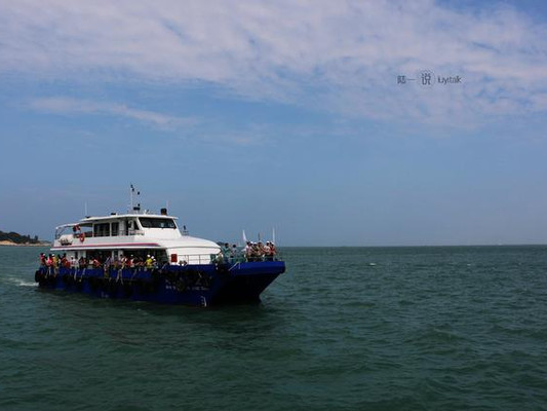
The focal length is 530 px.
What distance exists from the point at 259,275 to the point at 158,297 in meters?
6.14

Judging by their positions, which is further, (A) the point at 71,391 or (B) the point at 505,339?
(B) the point at 505,339

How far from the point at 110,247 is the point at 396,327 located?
17394 mm

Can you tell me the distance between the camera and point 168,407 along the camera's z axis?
12175 mm

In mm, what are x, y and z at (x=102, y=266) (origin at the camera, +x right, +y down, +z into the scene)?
(-10183, 3633, 31055)

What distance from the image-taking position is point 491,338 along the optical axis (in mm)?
19668

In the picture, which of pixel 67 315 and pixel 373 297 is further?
pixel 373 297

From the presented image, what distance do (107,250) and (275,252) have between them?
1218cm

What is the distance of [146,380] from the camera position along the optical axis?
14137 millimetres

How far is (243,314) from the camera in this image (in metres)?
24.3

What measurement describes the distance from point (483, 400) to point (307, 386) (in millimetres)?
4298

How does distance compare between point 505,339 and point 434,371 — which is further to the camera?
point 505,339

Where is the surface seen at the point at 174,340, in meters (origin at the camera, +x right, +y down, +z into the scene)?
(-3.57, 4.89, 18.98)

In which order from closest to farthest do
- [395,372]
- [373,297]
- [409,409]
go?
[409,409]
[395,372]
[373,297]

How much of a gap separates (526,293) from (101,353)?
28.2 m

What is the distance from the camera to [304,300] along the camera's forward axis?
3119cm

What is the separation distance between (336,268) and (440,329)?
157ft

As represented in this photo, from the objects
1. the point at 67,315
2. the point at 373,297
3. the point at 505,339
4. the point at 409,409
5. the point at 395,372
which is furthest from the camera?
the point at 373,297

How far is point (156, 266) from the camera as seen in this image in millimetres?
27303

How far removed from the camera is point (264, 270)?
2403 centimetres

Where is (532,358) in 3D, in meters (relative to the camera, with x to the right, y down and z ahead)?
(8.13, 4.79, 16.64)

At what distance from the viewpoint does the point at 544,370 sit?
15.2 m

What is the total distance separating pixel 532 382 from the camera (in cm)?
1409
